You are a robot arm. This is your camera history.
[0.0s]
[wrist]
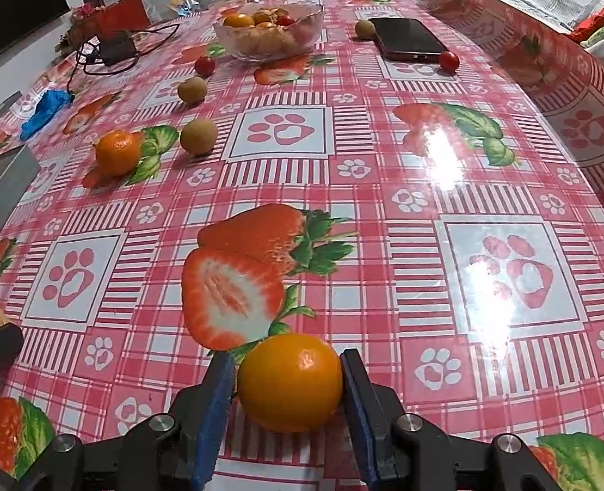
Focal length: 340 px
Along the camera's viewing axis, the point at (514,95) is 245mm out.
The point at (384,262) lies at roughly 152mm from the camera.
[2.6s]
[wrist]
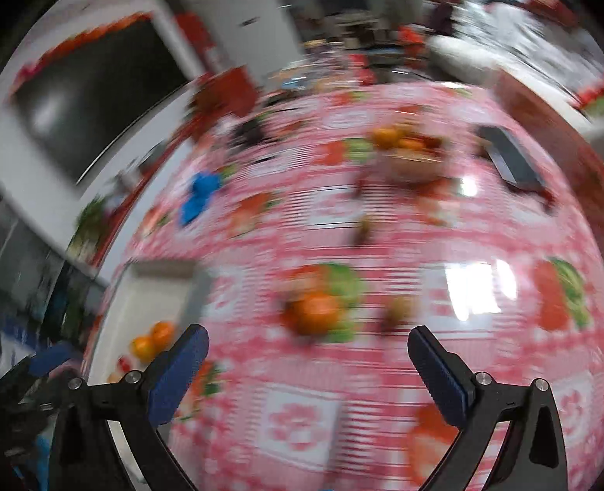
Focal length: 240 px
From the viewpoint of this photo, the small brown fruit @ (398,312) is 168mm away.
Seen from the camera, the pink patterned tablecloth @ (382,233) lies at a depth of 238mm.
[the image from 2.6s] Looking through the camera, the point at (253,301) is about 243mm away.
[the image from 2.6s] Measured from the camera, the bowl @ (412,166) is 239mm away.
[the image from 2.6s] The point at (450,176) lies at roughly 250mm from the camera.
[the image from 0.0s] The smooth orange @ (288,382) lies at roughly 93mm from the camera.
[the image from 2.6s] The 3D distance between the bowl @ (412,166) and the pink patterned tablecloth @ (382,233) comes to 86mm.
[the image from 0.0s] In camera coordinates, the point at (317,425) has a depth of 98mm.
